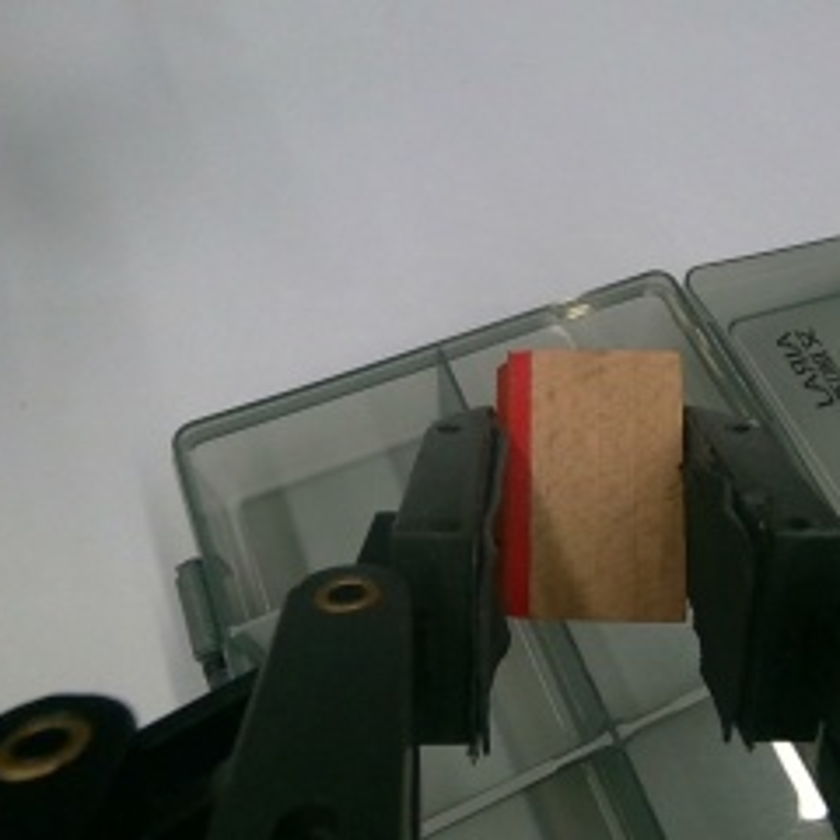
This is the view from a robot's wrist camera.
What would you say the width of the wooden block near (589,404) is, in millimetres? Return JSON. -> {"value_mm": 19}
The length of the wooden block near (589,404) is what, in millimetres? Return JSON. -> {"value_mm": 29}
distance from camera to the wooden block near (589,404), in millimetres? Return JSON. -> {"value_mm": 84}
